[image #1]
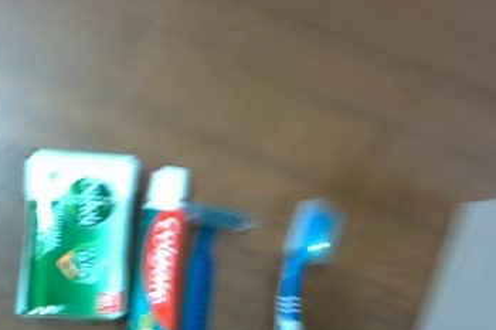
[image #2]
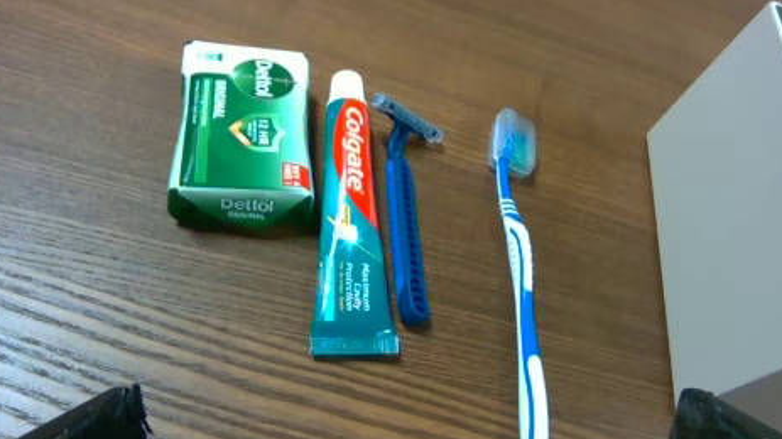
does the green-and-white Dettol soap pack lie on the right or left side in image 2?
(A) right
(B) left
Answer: (B) left
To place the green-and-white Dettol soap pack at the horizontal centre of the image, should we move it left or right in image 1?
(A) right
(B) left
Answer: (A) right
